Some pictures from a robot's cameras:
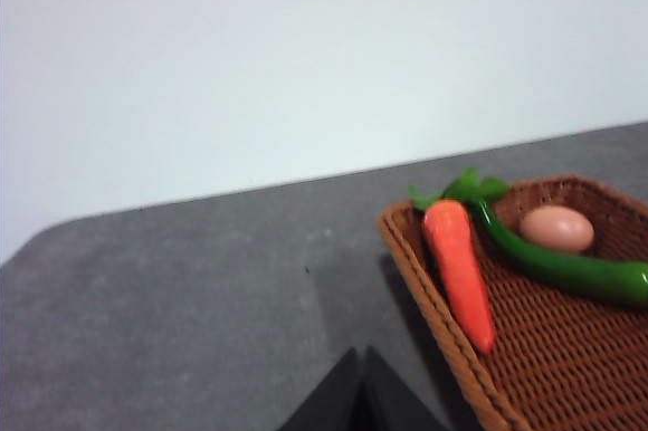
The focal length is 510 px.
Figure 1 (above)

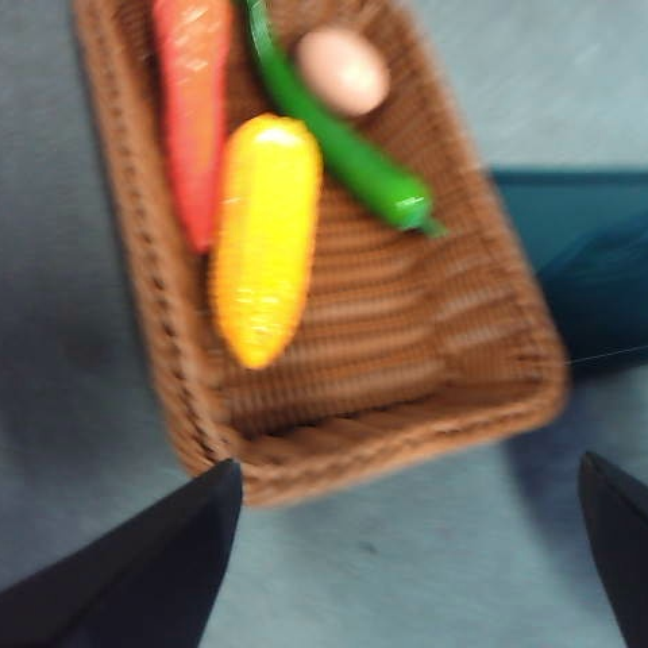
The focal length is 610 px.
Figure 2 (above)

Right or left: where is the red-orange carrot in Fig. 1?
right
